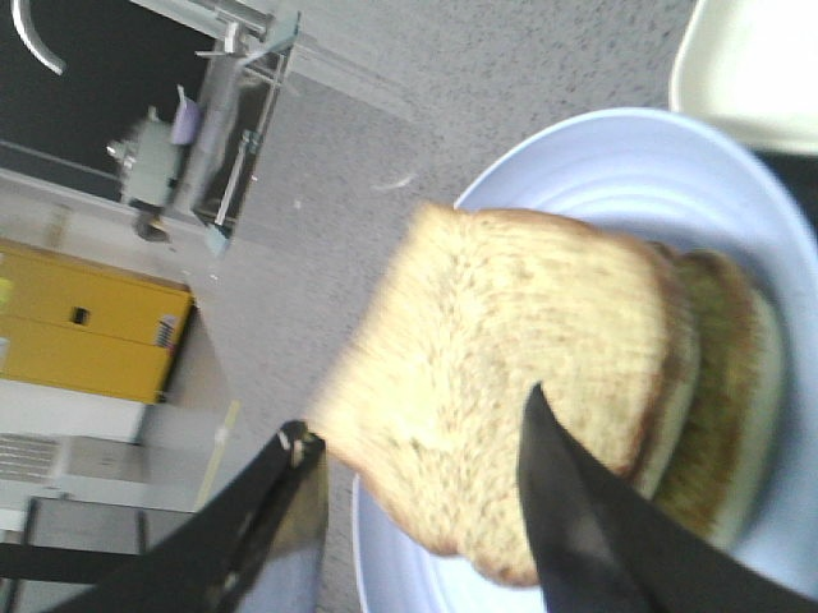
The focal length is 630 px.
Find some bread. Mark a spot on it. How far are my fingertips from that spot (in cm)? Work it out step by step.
Where the fingertips would meet: pixel (421, 464), depth ≈ 11.7 cm
Bread: pixel (495, 303), depth ≈ 19.8 cm
Forward = object depth - fingertip depth = 19.8 - 11.7 = 8.1 cm
Right of the fingertips ≈ 2.5 cm
Down from the fingertips ≈ -2.8 cm
Straight-line distance = √(forward² + right² + down²) = √(8.1² + 2.5² + (-2.8)²) = 8.9 cm
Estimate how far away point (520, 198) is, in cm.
26.4
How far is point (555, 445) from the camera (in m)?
0.10
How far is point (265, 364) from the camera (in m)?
0.59
